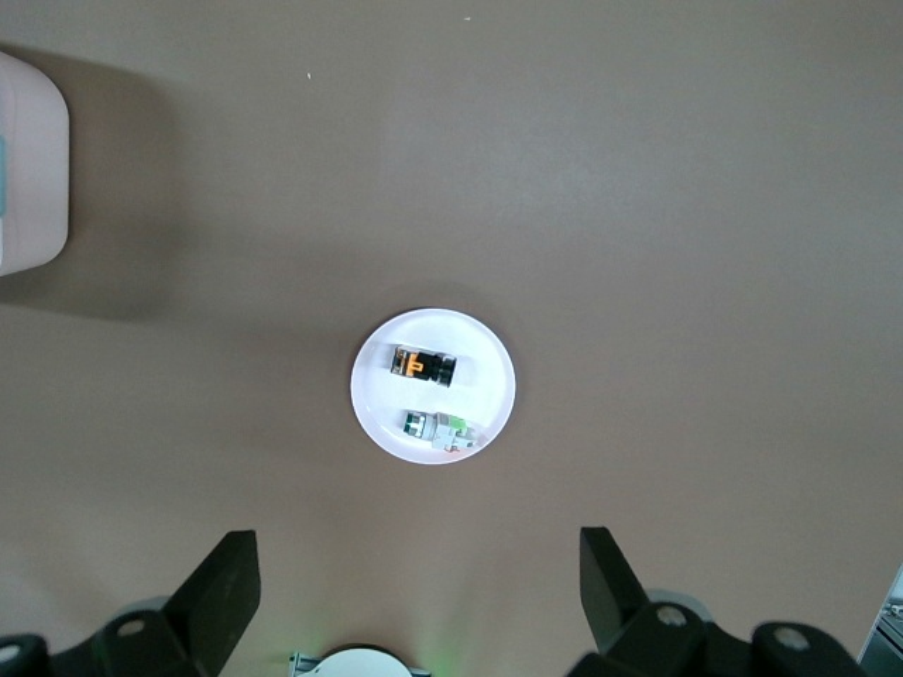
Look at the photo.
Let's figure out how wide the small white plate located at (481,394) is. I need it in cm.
18.3 centimetres
